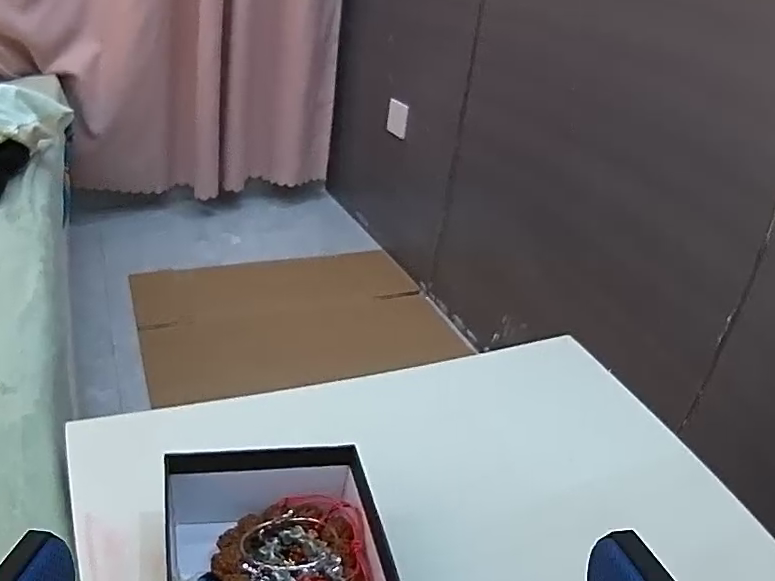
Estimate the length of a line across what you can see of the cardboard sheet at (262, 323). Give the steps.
Real size ≈ 67.1 cm
Edge pixels: (140, 342), (426, 300)
Size in the image = √((426 - 140)² + (342 - 300)²) = 289 px
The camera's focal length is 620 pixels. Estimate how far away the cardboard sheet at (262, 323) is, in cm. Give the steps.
Depth = focal length × real size / size in the image = 620 × 67.1 / 289 = 144.0 cm
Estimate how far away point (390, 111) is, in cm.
151.0
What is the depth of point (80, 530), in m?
0.33
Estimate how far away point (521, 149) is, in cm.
107.7
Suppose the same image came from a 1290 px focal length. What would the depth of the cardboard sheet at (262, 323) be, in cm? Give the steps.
Depth = focal length × real size / size in the image = 1290 × 67.1 / 289 = 299.5 cm
